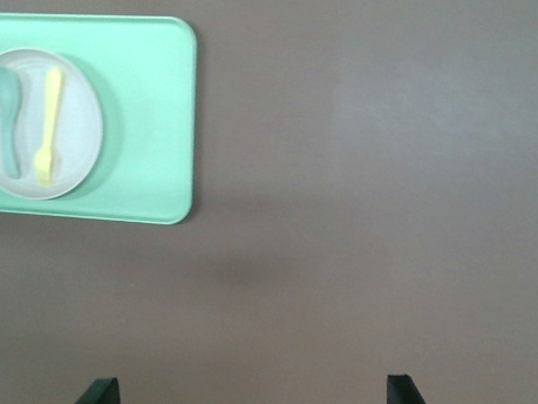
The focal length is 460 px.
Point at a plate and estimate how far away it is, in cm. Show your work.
Location: (76, 145)
Edge pixels: (32, 49), (32, 199)
Span in pixels = 199 - 49 = 150 px
Physical span ≈ 19.7 cm
Distance = focal length * physical span / span in pixels = 460 * 19.7 / 150 = 60.4 cm
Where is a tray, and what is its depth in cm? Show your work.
Location: (136, 60)
Edge pixels: (56, 215), (60, 14)
Span in pixels = sqrt((60 - 56)^2 + (215 - 14)^2) = 201 px
Physical span ≈ 26.8 cm
Distance = focal length * physical span / span in pixels = 460 * 26.8 / 201 = 61.3 cm
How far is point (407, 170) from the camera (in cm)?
56.9
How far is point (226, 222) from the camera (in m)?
0.608
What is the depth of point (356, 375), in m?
0.616
